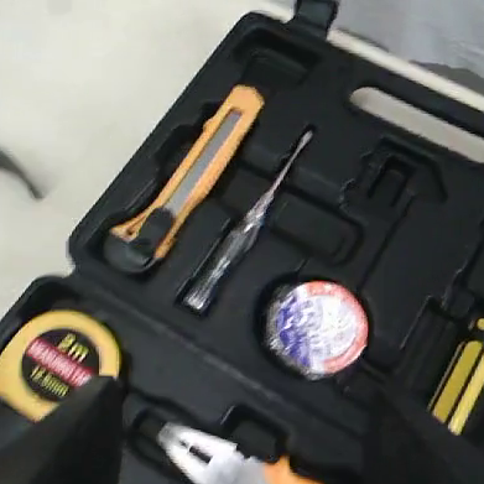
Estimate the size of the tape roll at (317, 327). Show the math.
Real size ≈ 4.9 cm
Opposite edges: (280, 359), (353, 294)
Size in the image = √((353 − 280)² + (359 − 294)²) = 98 px
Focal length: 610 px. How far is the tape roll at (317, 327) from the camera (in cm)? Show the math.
Depth = focal length × real size ÷ size in the image = 610 × 4.9 ÷ 98 = 30.5 cm
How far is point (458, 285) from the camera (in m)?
0.325
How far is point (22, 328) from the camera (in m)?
0.310
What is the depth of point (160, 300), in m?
0.319
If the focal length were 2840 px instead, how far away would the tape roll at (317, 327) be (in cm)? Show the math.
Depth = focal length × real size ÷ size in the image = 2840 × 4.9 ÷ 98 = 142.0 cm
